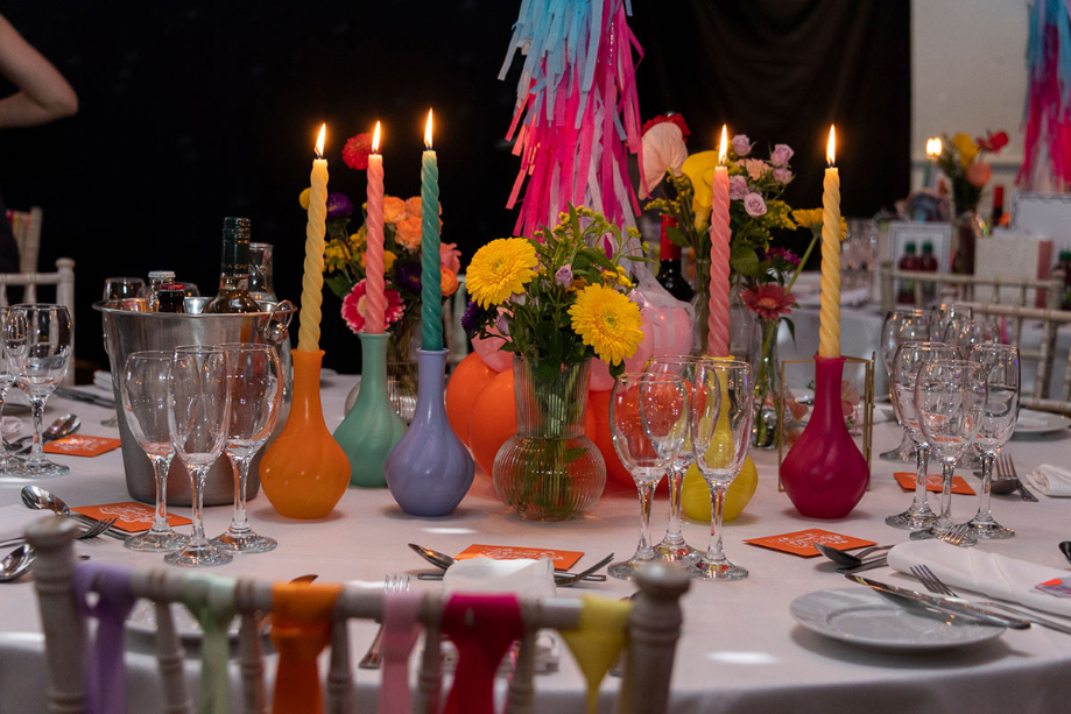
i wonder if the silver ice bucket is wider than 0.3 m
no

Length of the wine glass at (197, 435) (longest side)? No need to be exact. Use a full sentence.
In the real world, the longest dimension of the wine glass at (197, 435) is about 0.2 m.

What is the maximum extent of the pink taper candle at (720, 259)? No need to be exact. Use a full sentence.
The longest measurement of the pink taper candle at (720, 259) is around 0.2 m.

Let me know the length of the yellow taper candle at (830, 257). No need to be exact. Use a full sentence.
Based on the photo, the length of the yellow taper candle at (830, 257) is estimated at 0.2 m.

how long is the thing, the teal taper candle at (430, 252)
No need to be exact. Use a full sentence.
From one end to the other, the teal taper candle at (430, 252) is roughly 0.2 m.

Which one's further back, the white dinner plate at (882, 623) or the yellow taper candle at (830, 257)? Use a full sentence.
As for the white dinner plate at (882, 623) and the yellow taper candle at (830, 257), the farther away is the yellow taper candle.

